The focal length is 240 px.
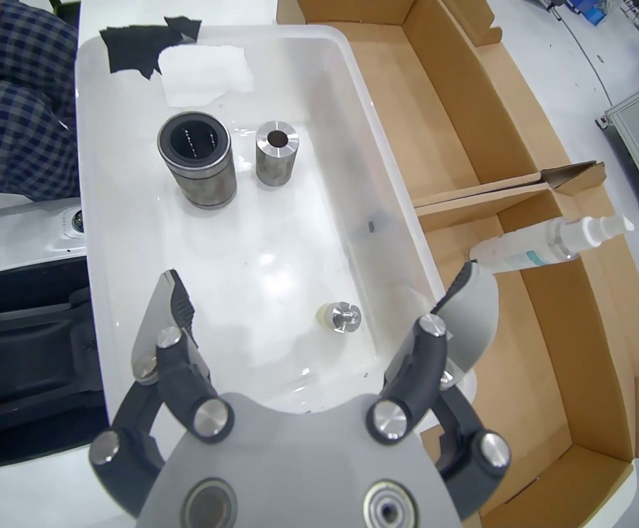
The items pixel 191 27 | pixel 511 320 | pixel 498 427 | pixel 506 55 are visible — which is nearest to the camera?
pixel 191 27

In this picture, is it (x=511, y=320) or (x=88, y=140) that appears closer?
(x=88, y=140)

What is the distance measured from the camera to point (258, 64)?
0.645 feet

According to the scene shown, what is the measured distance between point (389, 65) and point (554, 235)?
306 mm

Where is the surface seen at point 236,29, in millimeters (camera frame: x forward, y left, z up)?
(170, 54, 168)

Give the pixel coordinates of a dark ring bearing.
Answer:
[197,160]

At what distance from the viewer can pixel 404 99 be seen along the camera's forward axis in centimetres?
31.9

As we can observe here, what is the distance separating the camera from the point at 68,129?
391 mm

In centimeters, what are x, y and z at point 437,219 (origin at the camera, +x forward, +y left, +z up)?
(23.1, -12.6, 3.4)

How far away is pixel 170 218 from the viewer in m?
0.226

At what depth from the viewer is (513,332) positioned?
0.270m

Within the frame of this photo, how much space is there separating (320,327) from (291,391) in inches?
2.43

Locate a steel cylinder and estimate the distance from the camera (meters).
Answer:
(275, 152), 0.206 meters

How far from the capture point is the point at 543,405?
256 millimetres

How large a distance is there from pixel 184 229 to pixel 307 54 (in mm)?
191

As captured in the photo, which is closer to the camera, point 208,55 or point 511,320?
point 208,55

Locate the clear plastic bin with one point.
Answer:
(384, 165)

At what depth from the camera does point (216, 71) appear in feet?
0.631

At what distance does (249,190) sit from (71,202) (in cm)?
42.9

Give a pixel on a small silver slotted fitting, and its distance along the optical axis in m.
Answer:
[339,318], 0.192 m

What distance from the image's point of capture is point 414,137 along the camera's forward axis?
30.6 cm
